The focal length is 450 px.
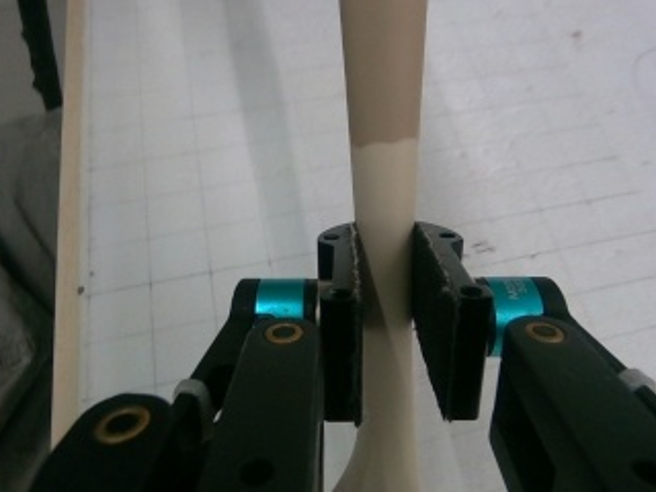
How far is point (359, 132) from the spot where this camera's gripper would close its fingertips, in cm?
4.0

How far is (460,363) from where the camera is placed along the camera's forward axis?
0.252ft

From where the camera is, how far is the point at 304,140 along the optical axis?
20.7 centimetres

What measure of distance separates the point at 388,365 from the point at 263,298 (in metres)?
0.04

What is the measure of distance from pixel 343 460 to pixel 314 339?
101mm

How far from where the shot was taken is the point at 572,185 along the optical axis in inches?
7.86

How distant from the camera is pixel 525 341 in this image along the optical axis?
0.07 m

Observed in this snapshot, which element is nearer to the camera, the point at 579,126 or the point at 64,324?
the point at 64,324

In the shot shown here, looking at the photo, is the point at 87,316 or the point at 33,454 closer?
the point at 87,316

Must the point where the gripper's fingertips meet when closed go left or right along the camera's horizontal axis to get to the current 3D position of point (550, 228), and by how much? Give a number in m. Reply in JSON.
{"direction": "right", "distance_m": 0.085}

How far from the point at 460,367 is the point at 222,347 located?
41mm

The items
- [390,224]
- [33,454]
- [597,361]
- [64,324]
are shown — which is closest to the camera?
[597,361]

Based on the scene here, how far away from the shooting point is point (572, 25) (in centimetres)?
24.4

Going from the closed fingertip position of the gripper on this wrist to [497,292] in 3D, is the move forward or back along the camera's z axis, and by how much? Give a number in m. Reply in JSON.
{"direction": "back", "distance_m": 0.032}

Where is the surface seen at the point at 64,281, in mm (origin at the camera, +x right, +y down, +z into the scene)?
(-103, 14, 177)

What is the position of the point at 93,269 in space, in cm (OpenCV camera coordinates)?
(-9.3, 0.9, 17.9)

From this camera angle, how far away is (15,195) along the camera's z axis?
31.4cm

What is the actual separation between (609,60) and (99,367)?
0.930 ft

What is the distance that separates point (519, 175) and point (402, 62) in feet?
0.48

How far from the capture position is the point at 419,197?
19.6 cm

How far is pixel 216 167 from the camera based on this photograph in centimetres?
20.0

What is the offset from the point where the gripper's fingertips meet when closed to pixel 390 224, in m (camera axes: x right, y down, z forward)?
(0.001, -0.011, -0.023)

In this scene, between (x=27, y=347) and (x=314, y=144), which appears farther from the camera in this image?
(x=27, y=347)

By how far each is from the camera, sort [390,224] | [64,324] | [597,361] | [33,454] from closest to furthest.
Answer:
[597,361] → [390,224] → [64,324] → [33,454]

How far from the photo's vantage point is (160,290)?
0.579 ft

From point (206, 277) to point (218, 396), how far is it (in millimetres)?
114

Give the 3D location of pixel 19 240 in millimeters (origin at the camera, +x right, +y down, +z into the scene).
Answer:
(-214, -4, 312)
